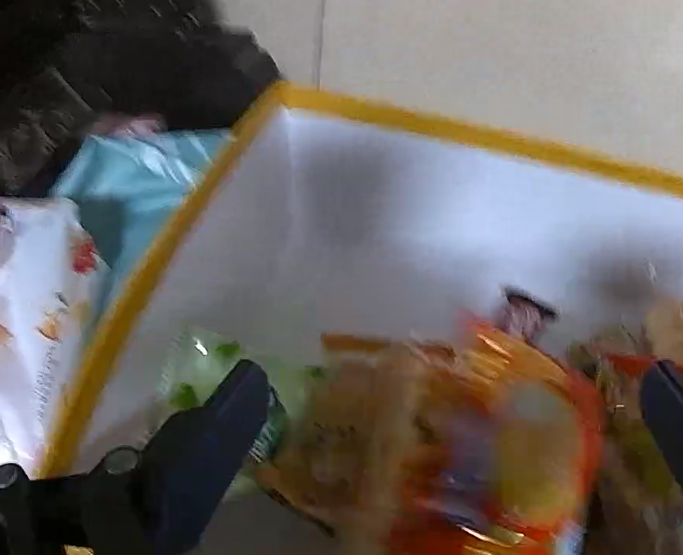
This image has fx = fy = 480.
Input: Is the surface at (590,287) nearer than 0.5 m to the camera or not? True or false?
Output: True.
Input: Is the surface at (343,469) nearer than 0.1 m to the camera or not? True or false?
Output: False.
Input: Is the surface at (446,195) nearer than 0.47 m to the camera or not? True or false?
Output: True.
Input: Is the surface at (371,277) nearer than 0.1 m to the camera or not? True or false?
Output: False.
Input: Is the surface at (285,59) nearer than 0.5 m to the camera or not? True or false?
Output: True.
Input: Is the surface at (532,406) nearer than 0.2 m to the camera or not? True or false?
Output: True.
